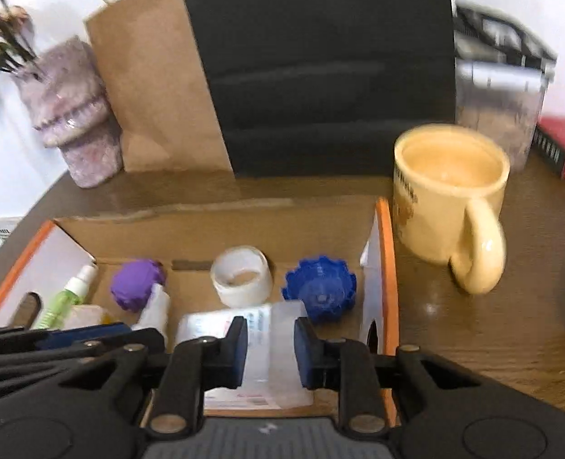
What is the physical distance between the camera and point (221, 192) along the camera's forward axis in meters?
0.399

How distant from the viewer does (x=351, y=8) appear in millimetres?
251

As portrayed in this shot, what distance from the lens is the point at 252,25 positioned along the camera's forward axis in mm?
284

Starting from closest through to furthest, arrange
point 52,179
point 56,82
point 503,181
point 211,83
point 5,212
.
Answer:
1. point 503,181
2. point 211,83
3. point 56,82
4. point 52,179
5. point 5,212

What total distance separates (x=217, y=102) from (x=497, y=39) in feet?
0.991

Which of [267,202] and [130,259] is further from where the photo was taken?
[130,259]

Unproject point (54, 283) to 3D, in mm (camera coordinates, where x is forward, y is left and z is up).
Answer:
(291, 237, -54)

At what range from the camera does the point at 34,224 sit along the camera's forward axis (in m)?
0.463

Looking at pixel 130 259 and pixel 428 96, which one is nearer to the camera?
pixel 428 96

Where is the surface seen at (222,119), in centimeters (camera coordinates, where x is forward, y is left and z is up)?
(36.6, 6.7, 12.6)

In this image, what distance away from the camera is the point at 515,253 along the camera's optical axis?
24.5 centimetres

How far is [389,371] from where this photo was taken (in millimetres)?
87

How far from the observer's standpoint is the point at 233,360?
0.092 meters

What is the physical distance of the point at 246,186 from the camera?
39.8 cm

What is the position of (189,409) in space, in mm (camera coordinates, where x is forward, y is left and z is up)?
(59, 18, -36)

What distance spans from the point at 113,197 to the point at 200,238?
0.822 ft

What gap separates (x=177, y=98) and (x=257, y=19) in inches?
6.37

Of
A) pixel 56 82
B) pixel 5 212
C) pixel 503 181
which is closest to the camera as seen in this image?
pixel 503 181

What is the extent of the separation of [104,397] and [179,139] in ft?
1.364

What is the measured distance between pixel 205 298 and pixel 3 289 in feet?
0.669

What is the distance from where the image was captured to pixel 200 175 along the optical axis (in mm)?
438

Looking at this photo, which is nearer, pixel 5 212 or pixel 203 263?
pixel 203 263

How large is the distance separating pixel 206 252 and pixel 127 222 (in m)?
0.082
